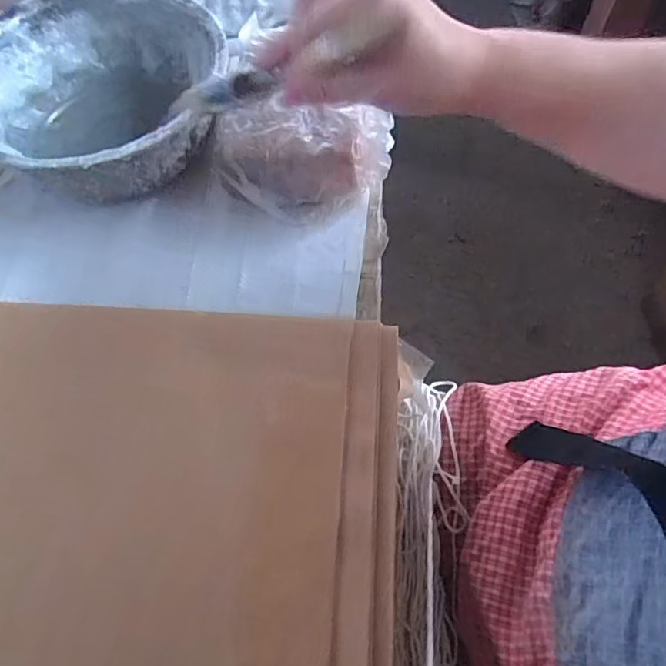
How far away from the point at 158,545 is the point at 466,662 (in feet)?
0.762

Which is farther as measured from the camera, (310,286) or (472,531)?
(310,286)

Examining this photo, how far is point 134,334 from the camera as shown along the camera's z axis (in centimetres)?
37.1

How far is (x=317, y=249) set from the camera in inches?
16.64

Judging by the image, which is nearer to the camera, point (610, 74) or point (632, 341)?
point (610, 74)

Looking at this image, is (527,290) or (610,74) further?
(527,290)

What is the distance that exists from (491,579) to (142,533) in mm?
225

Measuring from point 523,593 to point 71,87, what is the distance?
22.68 inches

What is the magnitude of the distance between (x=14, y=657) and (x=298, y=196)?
0.355m

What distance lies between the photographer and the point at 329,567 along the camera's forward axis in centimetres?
30.1

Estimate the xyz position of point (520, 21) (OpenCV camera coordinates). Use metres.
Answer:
(0.600, -0.993, 1.697)

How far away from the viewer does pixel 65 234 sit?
0.438 metres

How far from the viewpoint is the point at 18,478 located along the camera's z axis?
32.4 centimetres

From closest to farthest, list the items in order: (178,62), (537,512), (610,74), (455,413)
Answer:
(610,74) < (537,512) < (455,413) < (178,62)

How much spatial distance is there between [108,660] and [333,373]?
210 millimetres

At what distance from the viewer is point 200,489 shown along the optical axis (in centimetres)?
32.5

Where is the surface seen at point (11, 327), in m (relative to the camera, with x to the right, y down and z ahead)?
(-0.232, -0.004, 0.373)

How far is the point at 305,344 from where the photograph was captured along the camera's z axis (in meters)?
0.365

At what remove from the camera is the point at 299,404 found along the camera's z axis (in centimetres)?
34.4

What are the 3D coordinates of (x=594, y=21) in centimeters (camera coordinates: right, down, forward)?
(62.9, -74.7, 127.8)

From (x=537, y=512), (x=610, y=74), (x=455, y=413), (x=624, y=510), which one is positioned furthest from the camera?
(x=455, y=413)

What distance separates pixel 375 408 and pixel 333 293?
0.100 m

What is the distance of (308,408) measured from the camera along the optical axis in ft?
1.122
